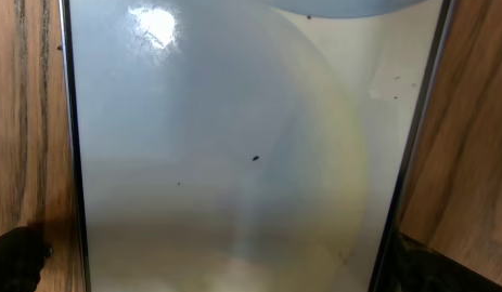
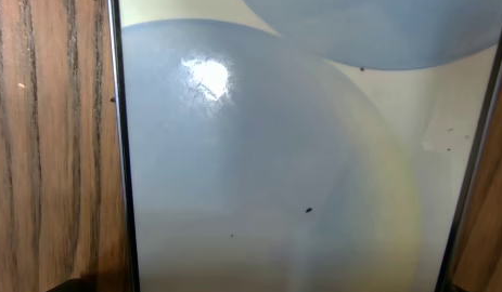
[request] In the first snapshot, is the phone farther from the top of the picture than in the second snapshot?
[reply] no
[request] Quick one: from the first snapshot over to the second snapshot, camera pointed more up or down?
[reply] up
